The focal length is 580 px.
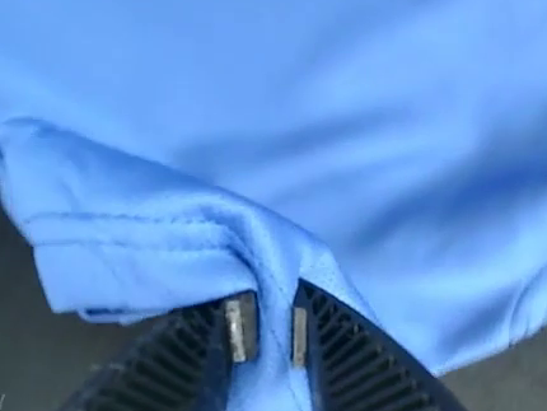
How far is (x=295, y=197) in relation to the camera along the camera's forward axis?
0.159 m

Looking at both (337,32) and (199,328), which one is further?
(337,32)

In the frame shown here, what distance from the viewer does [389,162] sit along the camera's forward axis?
0.161 metres

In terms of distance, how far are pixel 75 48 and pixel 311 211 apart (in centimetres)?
7.5

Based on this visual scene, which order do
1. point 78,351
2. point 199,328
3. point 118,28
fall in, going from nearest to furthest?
point 199,328 < point 118,28 < point 78,351

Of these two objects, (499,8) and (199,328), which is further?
(499,8)

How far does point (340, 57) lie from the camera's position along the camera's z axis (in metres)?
0.156

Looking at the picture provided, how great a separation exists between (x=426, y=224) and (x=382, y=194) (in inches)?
0.60

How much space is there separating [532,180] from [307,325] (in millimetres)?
86

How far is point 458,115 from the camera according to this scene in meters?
0.161

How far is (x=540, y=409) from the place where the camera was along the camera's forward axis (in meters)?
0.215

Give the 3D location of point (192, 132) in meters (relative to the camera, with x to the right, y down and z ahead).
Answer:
(-0.022, -0.020, 0.156)

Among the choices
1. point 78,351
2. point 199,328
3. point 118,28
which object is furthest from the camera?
point 78,351

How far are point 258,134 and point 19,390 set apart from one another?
12.7cm

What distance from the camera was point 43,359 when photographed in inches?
7.88

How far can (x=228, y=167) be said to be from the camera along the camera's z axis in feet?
0.515

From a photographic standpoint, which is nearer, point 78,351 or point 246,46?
point 246,46

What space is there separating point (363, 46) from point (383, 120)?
0.021 meters

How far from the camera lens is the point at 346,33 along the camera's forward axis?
0.507 ft

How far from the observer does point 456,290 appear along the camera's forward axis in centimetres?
16.2

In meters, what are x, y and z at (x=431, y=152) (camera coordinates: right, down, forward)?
(0.045, -0.015, 0.162)

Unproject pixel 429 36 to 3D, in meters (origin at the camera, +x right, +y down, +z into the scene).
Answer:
(0.042, -0.046, 0.156)

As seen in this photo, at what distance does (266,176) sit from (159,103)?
34mm
